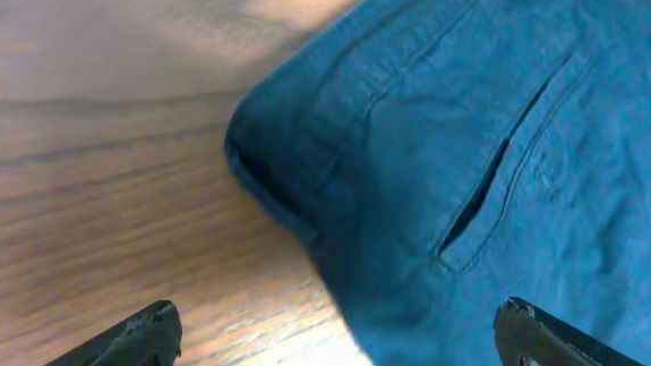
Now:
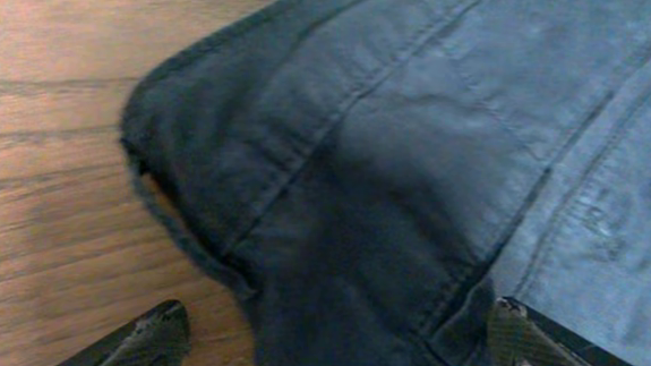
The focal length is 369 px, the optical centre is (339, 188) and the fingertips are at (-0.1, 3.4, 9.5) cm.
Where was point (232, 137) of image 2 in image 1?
[302, 132]
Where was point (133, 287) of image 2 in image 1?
[230, 238]
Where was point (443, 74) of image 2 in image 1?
[430, 81]
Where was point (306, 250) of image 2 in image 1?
[349, 207]
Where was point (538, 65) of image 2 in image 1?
[493, 70]
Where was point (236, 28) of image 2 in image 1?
[294, 60]
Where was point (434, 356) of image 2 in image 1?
[444, 267]
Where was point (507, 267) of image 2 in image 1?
[490, 206]
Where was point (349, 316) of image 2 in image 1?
[386, 248]
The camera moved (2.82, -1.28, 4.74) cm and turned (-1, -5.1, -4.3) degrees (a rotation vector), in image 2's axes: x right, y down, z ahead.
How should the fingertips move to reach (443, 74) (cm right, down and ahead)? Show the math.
Same point in image 1: (430, 81)
Lens distortion: small
With the camera's turn undone = (430, 81) rotated by (1, 5.1, 4.3) degrees = (475, 80)
Disparity in x = 475 − 443 = 32 px
Pixels from centre = 475 − 339 = 136 px
Depth = (focal length × move right − pixels from centre × move ahead) / disparity = (369 × 2.82 − 136 × 4.74) / 32 = (1040.58 − 644.64) / 32 = 395.94 / 32 = 12.4 cm
Right of the camera = (x − centre x) × depth / focal length = (443 − 339) × 12.4 / 369 = 3.5 cm
Down from the camera = (y − centre y) × depth / focal length = (74 − 188) × 12.4 / 369 = -3.8 cm
Offset = (right, down, depth) − fingertips = (3.5, -3.8, 12.4) − (-0.1, 3.4, 9.5) = (3.6, -7.2, 2.9) cm
If I closed now, would that point be between the fingertips? no
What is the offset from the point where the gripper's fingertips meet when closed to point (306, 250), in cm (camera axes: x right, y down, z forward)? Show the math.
Same point in image 1: (349, 207)
Lens distortion: small
With the camera's turn undone = (349, 207) rotated by (1, 5.1, 4.3) degrees = (381, 203)
Disparity in x = 381 − 306 = 75 px
Pixels from centre = 381 − 339 = 42 px
Depth = (focal length × move right − pixels from centre × move ahead) / disparity = (369 × 2.82 − 42 × 4.74) / 75 = (1040.58 − 199.08) / 75 = 841.5 / 75 = 11.2 cm
Right of the camera = (x − centre x) × depth / focal length = (306 − 339) × 11.2 / 369 = -1.0 cm
Down from the camera = (y − centre y) × depth / focal length = (250 − 188) × 11.2 / 369 = 1.9 cm
Offset = (right, down, depth) − fingertips = (-1.0, 1.9, 11.2) − (-0.1, 3.4, 9.5) = (-0.9, -1.5, 1.7) cm
If I closed now, would that point be between the fingertips? no
